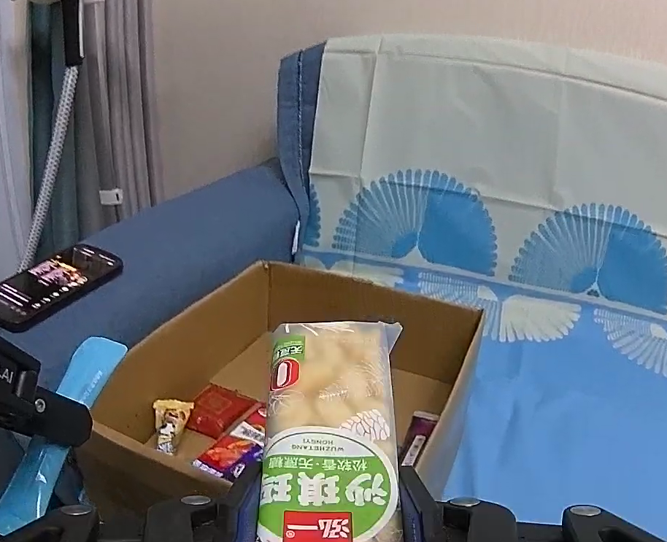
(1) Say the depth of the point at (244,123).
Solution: 1158 mm
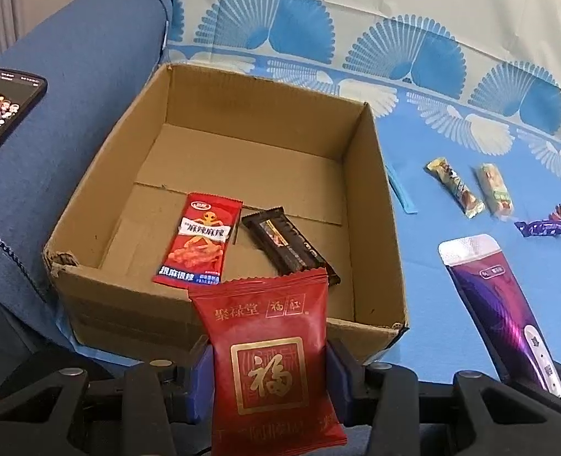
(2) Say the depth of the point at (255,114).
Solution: 541 mm
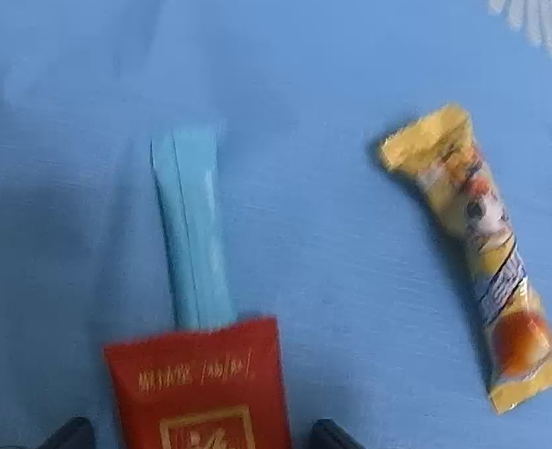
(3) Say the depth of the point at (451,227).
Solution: 185 mm
